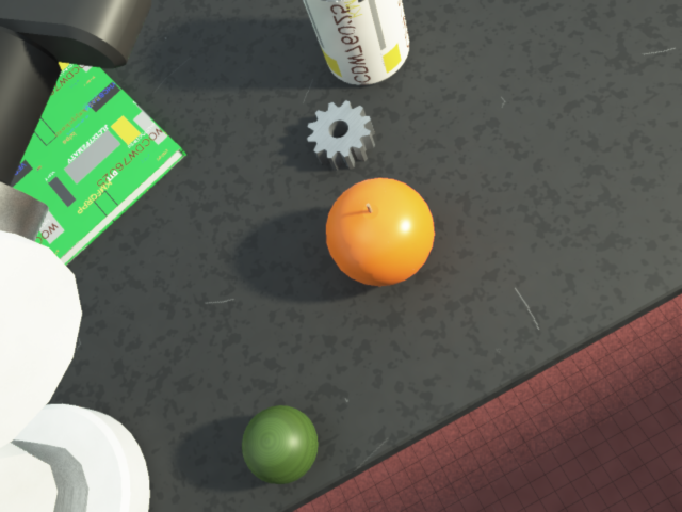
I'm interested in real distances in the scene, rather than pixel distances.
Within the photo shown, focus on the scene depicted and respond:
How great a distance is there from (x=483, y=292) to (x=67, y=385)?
0.337m

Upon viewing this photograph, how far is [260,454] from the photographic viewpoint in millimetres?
412

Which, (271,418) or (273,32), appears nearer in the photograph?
(271,418)

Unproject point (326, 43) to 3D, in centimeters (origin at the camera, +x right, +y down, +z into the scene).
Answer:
(-1.2, -17.1, 51.6)

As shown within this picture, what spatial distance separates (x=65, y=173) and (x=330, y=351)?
0.301 meters

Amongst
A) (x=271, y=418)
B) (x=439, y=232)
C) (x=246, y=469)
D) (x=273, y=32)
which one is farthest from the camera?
(x=273, y=32)

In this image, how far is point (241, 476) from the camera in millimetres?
460

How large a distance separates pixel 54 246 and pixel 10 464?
263mm

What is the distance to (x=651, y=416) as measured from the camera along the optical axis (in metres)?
1.190

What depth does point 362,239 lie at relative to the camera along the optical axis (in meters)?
0.430

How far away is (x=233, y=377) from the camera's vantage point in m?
0.488

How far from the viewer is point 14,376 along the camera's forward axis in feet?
0.965

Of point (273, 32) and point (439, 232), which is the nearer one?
point (439, 232)

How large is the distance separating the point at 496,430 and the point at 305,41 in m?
0.907

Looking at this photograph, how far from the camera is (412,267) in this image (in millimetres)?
444

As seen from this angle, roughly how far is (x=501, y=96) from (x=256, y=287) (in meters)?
0.252

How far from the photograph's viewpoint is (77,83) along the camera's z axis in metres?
0.618

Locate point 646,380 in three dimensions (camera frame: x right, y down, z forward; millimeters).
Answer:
(578, 235, 1214)

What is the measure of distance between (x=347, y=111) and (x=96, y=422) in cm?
30.7

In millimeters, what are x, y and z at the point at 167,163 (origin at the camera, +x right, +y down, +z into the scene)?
(-153, -82, 568)

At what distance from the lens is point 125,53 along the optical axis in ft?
0.969

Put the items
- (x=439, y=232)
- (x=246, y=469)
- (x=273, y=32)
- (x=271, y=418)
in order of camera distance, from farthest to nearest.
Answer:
(x=273, y=32) → (x=439, y=232) → (x=246, y=469) → (x=271, y=418)
